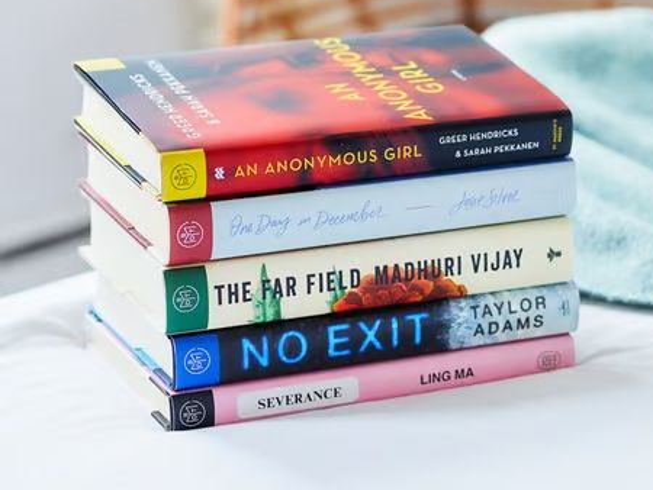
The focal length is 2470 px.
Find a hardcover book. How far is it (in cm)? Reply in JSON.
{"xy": [318, 113], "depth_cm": 117.6}
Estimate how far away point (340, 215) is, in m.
1.17
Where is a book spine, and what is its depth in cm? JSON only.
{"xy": [362, 157], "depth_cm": 115.8}
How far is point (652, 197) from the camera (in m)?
1.41
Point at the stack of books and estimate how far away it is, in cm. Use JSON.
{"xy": [324, 222], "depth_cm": 116.4}
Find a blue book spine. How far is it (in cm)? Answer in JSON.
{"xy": [373, 335], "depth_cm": 118.2}
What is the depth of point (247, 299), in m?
1.16
